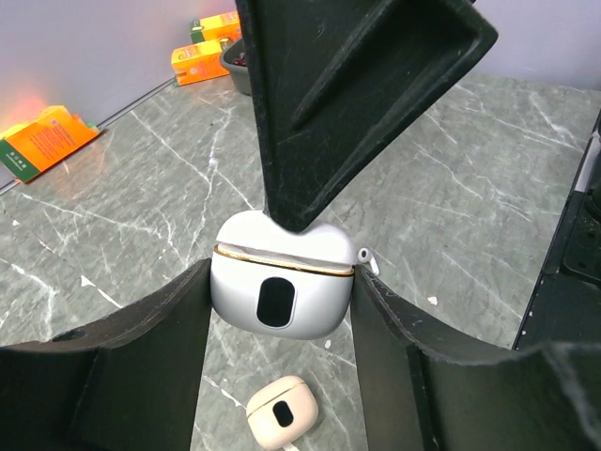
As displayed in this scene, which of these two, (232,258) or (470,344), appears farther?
(232,258)

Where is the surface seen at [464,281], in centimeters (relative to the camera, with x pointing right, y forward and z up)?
(15.9, 35.2, -5.1)

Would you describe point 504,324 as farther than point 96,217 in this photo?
No

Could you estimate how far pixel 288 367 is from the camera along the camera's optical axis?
1.063 ft

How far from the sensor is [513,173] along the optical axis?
0.43 meters

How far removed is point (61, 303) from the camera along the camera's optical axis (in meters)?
0.41

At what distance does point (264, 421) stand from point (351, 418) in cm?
6.9

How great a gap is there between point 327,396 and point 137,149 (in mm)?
492

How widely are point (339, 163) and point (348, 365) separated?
9.85 inches

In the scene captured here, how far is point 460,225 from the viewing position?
39.6 centimetres

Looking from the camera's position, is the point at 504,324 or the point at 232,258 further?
the point at 504,324

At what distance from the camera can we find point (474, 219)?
399mm

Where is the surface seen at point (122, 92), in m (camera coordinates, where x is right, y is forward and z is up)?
(-0.350, 0.723, 0.268)

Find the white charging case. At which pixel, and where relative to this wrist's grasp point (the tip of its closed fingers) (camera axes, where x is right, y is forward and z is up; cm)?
(282, 287), offset (0.0, -2.1, -0.3)

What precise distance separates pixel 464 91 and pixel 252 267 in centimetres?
56.2

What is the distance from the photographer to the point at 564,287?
0.33 metres

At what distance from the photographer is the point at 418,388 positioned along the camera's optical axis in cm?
6.3

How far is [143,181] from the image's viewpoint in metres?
0.54
